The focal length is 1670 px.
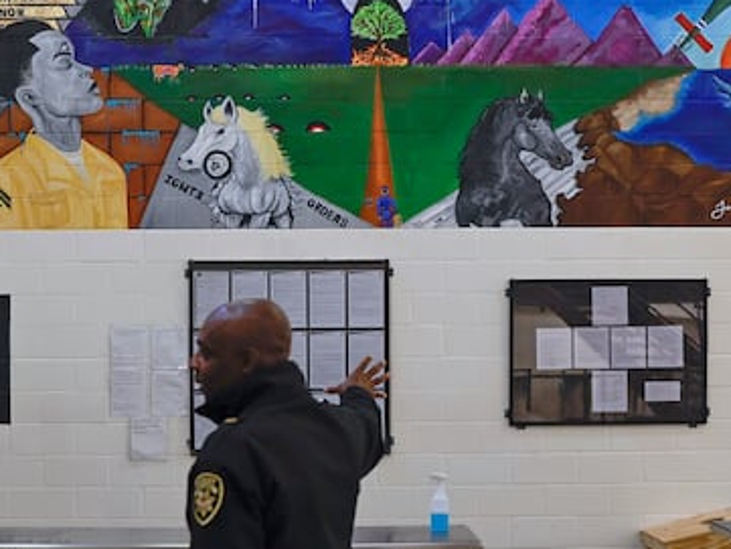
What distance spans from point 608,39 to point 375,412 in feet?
13.2

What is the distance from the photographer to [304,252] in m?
8.02

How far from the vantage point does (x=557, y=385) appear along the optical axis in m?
8.04

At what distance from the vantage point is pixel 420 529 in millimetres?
6811

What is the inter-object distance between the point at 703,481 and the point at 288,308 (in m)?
2.16

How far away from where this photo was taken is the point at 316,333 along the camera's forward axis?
316 inches

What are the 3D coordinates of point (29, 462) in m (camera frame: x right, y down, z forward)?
(-1.60, 0.89, 7.97)

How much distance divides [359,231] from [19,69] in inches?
71.4

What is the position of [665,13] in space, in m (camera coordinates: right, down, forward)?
(1.46, -1.27, 8.10)

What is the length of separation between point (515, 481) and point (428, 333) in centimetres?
82

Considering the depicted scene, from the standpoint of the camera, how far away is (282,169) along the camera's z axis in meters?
8.02

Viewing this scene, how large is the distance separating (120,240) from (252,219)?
636 mm

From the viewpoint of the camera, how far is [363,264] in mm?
8009

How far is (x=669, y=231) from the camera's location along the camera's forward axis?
8.09 m

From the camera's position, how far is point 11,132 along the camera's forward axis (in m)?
8.03

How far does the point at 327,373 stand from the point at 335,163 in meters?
1.01

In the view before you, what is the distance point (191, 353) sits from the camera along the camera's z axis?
803 centimetres

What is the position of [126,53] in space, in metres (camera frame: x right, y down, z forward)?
(-1.15, -1.06, 8.01)
